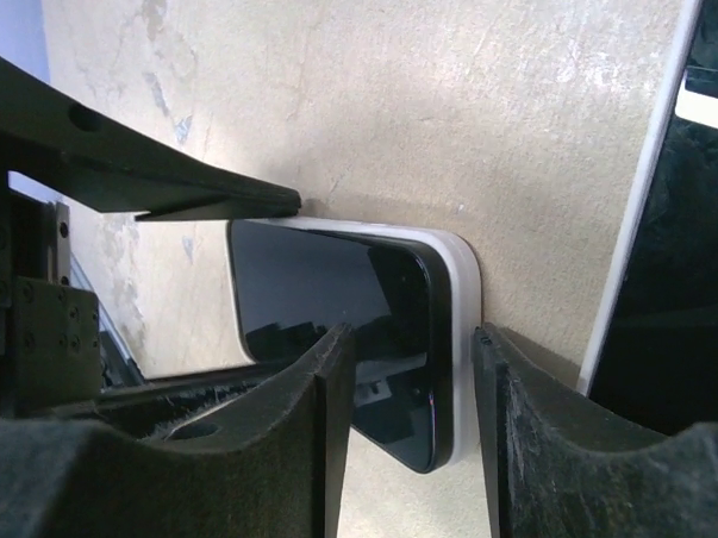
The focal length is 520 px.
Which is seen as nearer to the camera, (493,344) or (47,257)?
(493,344)

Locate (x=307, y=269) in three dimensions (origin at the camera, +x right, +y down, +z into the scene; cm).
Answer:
(-1.8, 0.0, 19.6)

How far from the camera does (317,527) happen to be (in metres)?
0.091

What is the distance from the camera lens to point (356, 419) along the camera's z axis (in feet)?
0.606

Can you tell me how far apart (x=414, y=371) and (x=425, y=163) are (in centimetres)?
6.3

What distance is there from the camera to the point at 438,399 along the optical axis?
14.7cm

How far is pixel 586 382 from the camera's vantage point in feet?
0.363

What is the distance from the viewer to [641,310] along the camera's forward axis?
0.099m

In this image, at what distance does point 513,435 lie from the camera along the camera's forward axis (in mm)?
83

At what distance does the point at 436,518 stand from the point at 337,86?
0.159m

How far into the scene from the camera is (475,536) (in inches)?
6.62

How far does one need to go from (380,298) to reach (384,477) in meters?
0.087

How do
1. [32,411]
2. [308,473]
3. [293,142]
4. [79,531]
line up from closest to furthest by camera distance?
[79,531], [308,473], [32,411], [293,142]

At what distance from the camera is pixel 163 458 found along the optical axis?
0.044m

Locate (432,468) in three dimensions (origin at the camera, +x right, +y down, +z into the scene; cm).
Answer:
(2.3, 6.1, 15.4)

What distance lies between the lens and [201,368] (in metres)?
0.351

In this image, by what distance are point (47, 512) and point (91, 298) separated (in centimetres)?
18.6

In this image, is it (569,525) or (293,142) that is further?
(293,142)

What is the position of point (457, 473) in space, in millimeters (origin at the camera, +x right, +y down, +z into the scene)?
(33, 69, 170)

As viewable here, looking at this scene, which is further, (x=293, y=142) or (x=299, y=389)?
(x=293, y=142)

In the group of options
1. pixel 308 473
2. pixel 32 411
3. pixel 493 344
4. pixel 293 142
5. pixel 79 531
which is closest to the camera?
pixel 79 531

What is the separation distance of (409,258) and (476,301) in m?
0.023

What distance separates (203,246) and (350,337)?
201 mm
